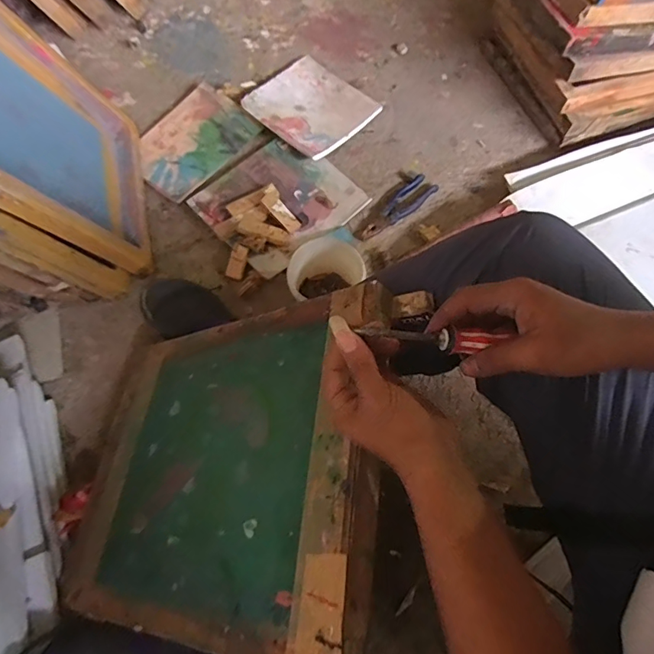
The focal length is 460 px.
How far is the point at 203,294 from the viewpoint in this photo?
2.559 feet

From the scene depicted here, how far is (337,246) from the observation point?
0.761 m

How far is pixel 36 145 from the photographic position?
73.6 cm

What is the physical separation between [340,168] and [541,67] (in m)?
0.443

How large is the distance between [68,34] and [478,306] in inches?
46.22

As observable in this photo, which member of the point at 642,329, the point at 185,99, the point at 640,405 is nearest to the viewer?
the point at 642,329

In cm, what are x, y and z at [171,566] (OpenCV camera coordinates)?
(-16.8, 26.1, 51.2)

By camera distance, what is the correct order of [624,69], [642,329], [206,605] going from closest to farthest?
1. [642,329]
2. [206,605]
3. [624,69]

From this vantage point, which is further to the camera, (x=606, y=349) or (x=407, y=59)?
(x=407, y=59)

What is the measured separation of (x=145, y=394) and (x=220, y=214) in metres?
0.379

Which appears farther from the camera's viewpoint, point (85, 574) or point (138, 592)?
point (85, 574)

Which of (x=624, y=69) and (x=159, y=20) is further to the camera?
(x=159, y=20)

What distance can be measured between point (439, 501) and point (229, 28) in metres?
1.157

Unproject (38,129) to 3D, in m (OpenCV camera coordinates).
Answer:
(-0.458, -0.315, 0.753)

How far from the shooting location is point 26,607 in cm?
58.2

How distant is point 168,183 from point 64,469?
0.546 meters

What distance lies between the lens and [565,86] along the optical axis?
85.0 centimetres

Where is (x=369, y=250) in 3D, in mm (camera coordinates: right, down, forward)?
(82, -147, 880)

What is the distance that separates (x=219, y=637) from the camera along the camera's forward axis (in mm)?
434

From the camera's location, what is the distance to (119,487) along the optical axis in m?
0.642

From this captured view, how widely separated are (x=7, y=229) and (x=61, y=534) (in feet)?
1.395

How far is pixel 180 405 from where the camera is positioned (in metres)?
0.630

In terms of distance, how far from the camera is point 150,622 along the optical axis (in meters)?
0.496
